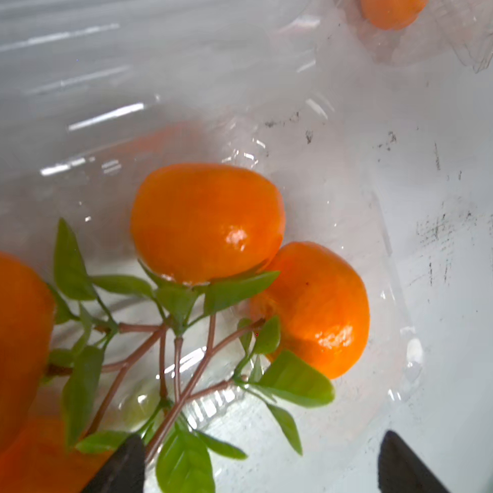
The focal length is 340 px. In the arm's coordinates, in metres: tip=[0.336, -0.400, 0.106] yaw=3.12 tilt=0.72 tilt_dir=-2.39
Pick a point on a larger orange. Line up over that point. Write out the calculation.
Larger orange: pixel (207, 209)
Where the gripper would land: (167, 363)
Gap right in the image ~ -0.002 m
Gap up in the image ~ 0.066 m
Image right, in the arm's axes = (cos(yaw), sin(yaw)) = (cos(3.12), sin(3.12)) = (-1.000, 0.022)
Image up, in the arm's axes = (-sin(yaw), cos(yaw)) = (-0.022, -1.000)
Move = gap right * image right + gap up * image up = -0.002 * (-1.000, 0.022) + 0.066 * (-0.022, -1.000) = (0.001, -0.066) m
Target = tip + move = (0.336, -0.400) + (0.001, -0.066) = (0.337, -0.466) m
Length of the move = sqrt(0.001**2 + (-0.066)**2) = 0.066 m
Already lined up (within 0.02 m)? 0.066 >= 0.02, so no
